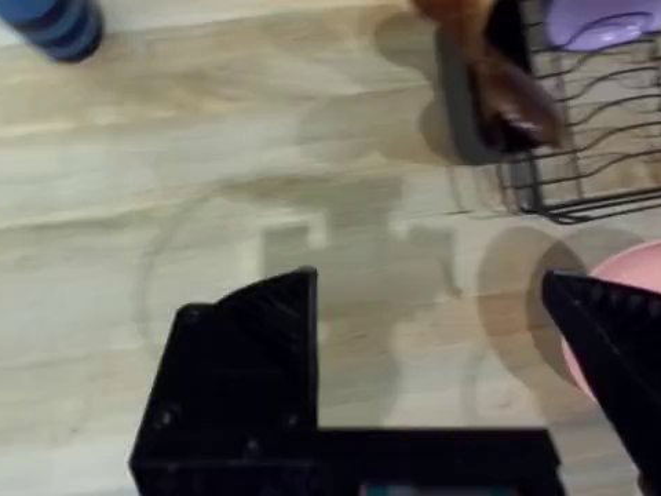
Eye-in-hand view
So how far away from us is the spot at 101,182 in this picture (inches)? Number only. 20.0
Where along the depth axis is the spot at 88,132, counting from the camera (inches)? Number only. 20.0
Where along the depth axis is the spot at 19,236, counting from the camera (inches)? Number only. 19.7
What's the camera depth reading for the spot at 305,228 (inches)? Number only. 20.7
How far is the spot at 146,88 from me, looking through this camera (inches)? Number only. 20.3
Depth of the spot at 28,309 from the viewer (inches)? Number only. 19.7
